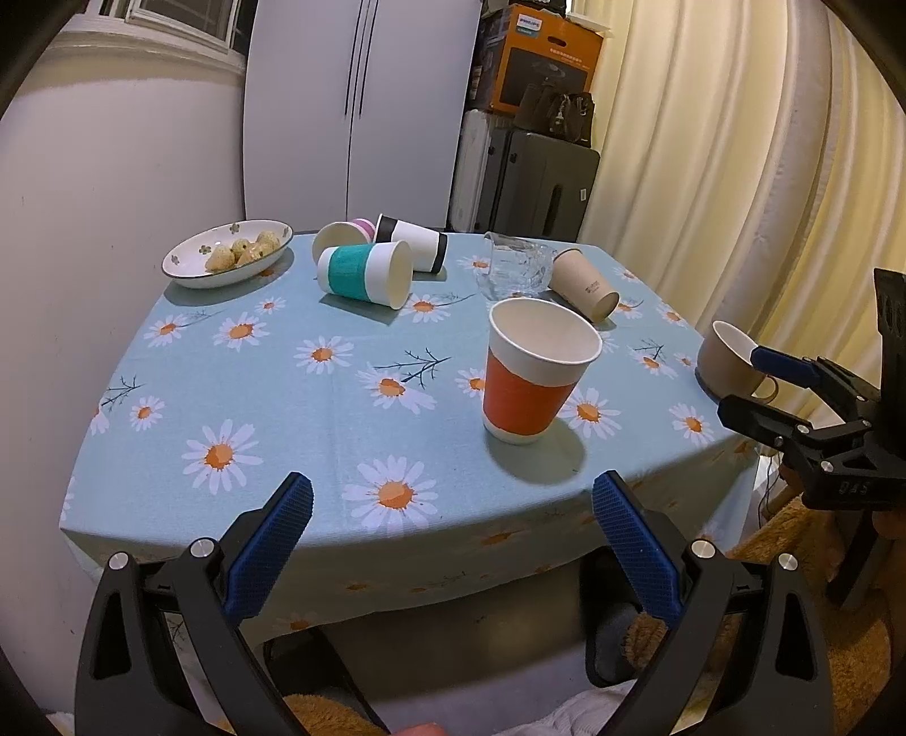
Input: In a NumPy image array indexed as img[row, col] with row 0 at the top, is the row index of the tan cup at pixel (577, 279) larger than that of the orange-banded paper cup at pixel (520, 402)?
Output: no
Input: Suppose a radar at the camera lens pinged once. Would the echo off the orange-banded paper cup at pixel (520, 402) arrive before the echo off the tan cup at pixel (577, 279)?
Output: yes
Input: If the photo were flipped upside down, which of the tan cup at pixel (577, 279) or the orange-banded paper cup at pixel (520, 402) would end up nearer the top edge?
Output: the orange-banded paper cup
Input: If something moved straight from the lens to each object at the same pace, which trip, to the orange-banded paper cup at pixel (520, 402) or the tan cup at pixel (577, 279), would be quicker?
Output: the orange-banded paper cup
